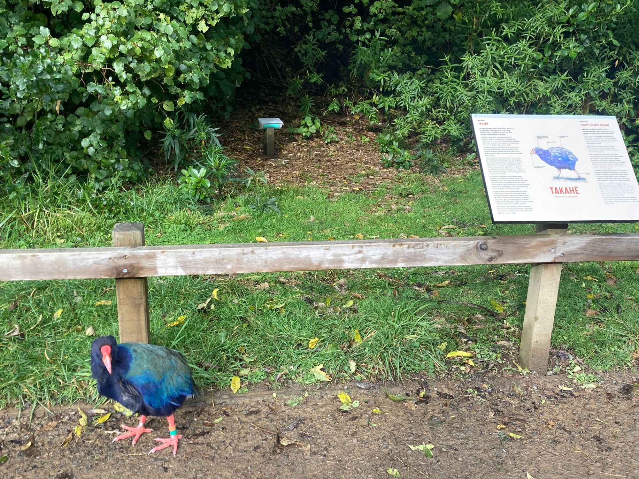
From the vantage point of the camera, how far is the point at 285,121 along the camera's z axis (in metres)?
8.55

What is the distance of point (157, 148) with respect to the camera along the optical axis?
6.65 meters

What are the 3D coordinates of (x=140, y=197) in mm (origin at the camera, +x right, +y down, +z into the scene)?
(-1730, -404, 5293)

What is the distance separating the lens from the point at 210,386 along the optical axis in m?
3.26

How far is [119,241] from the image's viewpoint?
274cm

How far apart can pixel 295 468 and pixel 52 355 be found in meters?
1.66

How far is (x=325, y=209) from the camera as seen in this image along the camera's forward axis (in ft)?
19.3

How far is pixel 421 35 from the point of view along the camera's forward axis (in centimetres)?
811

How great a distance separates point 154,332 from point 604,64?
6.72m

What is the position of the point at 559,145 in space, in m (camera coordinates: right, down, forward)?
(1.43, -0.56, 3.27)

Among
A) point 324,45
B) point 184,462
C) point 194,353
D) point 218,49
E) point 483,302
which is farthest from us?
point 324,45

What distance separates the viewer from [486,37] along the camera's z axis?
7336mm

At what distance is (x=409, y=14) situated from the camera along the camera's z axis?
8.02 meters

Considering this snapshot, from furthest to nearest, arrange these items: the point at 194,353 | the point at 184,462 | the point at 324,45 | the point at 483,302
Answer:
the point at 324,45 > the point at 483,302 > the point at 194,353 > the point at 184,462

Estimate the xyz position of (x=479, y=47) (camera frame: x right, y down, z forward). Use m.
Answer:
(2.27, -2.74, 7.79)

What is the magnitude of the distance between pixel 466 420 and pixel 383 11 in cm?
672

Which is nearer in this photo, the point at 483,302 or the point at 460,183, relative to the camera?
the point at 483,302

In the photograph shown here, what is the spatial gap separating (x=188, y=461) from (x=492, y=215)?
81.3 inches

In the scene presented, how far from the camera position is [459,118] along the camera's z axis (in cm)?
747

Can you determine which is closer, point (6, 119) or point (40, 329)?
point (40, 329)

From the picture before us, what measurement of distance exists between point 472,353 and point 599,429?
85 centimetres

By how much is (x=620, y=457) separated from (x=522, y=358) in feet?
2.78

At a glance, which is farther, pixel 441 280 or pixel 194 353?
pixel 441 280
